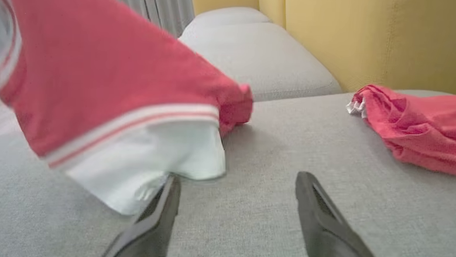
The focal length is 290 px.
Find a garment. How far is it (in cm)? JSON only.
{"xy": [128, 107], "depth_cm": 25.2}
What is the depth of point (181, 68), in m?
0.271
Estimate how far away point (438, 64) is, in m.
0.563
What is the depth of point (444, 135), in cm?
26.0
